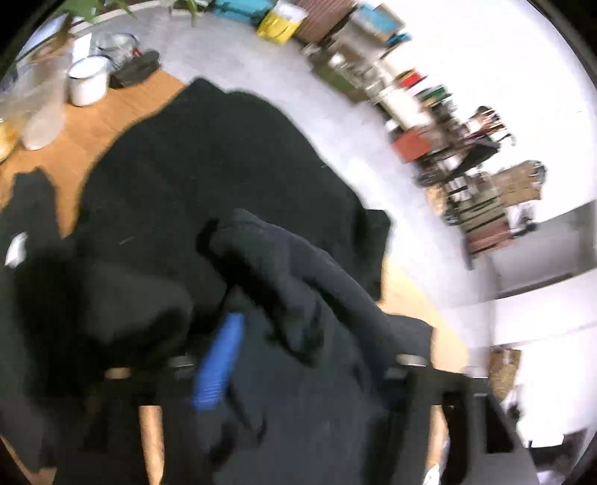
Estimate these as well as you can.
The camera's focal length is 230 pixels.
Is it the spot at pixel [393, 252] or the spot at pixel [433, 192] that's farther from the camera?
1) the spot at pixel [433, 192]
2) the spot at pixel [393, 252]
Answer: 1
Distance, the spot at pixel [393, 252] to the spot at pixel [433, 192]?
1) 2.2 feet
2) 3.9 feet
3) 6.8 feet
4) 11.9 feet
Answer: 2
